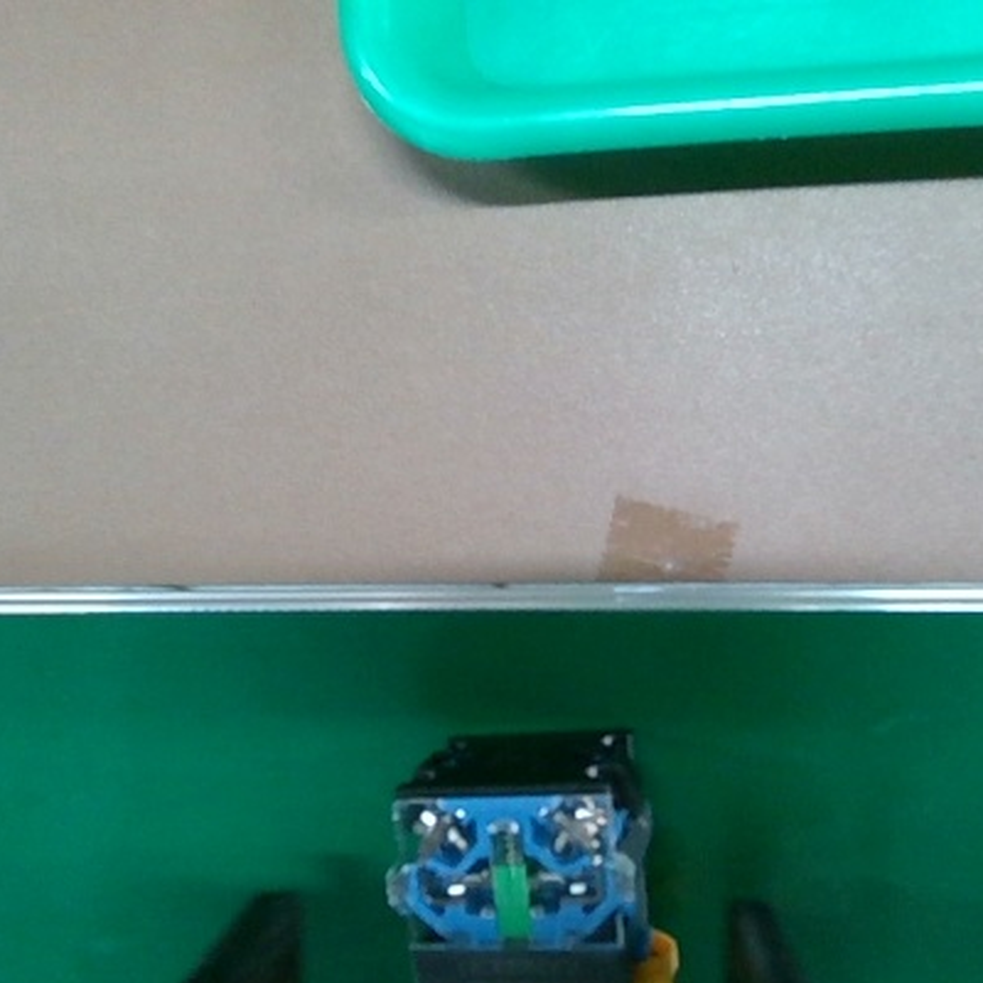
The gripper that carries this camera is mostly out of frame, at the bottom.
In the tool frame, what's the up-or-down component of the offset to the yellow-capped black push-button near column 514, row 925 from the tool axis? up 17 mm
